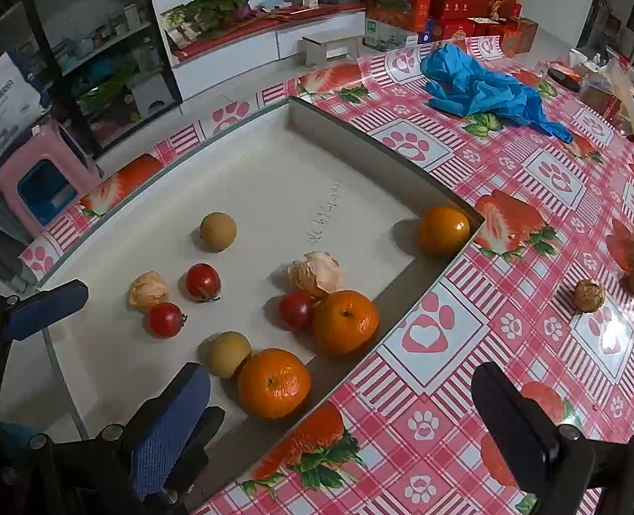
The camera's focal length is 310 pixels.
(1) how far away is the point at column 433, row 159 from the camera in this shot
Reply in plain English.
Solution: 27.4 centimeters from the camera.
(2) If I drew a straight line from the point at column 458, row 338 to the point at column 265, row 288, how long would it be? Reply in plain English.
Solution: About 13.3 centimeters.
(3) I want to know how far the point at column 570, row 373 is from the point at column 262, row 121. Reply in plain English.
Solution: roughly 33.7 centimeters
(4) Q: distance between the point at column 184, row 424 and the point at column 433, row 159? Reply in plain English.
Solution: Around 28.7 centimeters.
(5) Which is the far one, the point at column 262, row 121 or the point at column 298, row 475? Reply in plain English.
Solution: The point at column 262, row 121, I'd say.
